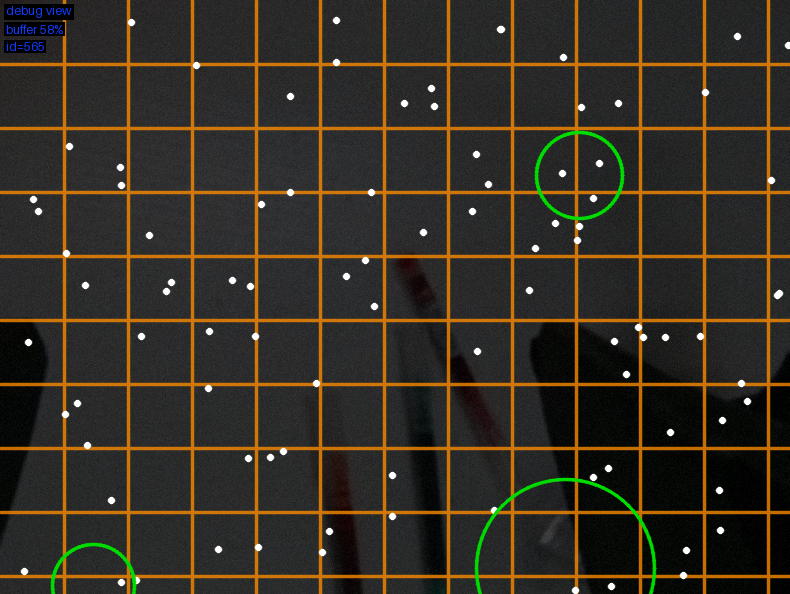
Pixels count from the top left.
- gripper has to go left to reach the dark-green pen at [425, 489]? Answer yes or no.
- No.
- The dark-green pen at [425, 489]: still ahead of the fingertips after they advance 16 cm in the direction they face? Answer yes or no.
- No.
